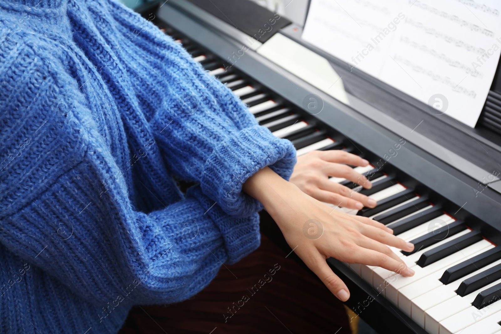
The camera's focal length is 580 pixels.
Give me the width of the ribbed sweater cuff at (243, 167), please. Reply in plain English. I'd say 4.2 inches.
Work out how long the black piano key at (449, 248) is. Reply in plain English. I'd say 3.5 inches.
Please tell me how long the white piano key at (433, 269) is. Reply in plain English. 5.6 inches or so.
